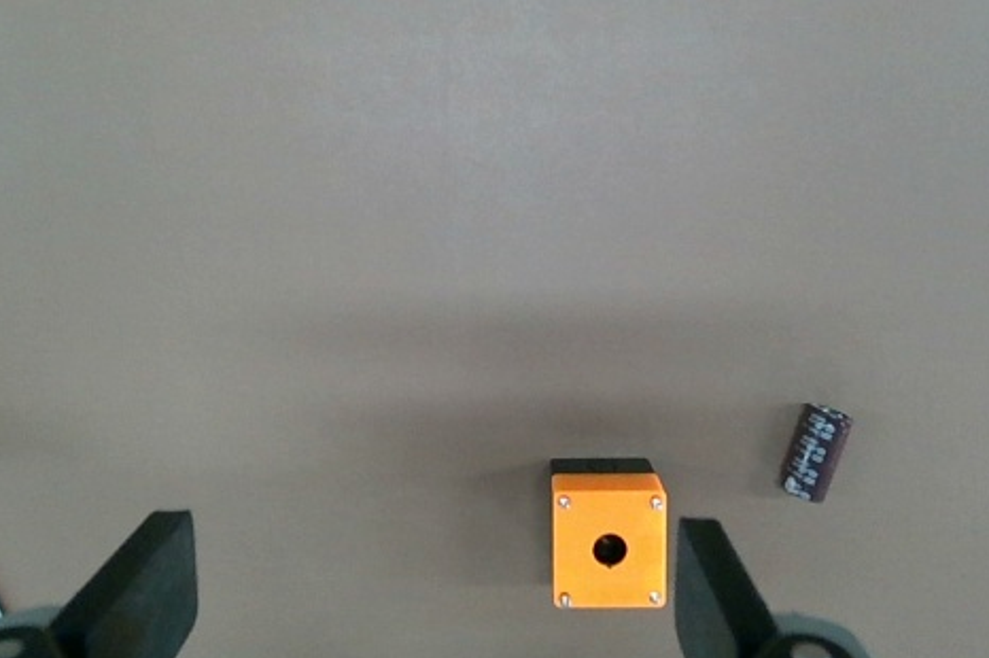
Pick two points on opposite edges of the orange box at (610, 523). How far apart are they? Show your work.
Real span ≈ 9.6 cm
Opposite edges: (610, 459), (610, 608)
Span in pixels = 608 - 459 = 149 px
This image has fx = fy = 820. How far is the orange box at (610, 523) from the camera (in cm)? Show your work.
Distance = focal length * real span / span in pixels = 820 * 9.6 / 149 = 52.8 cm
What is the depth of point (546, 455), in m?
0.588
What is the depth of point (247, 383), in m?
0.587
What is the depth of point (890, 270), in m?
0.571
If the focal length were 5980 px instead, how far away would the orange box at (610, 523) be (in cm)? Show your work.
Distance = focal length * real span / span in pixels = 5980 * 9.6 / 149 = 385.3 cm
